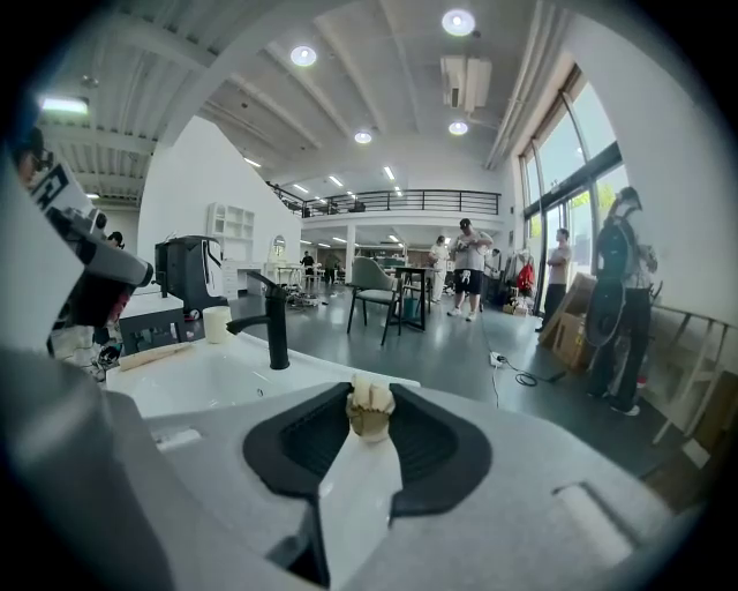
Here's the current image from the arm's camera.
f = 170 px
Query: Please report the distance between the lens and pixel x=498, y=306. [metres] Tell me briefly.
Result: Close to 3.91 m.
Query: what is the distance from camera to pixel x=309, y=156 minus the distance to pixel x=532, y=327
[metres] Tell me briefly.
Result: About 3.84 m.
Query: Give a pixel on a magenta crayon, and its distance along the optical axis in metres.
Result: I can't find the magenta crayon in this picture.
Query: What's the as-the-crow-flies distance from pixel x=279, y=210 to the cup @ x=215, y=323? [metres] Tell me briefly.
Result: It's about 4.97 m.
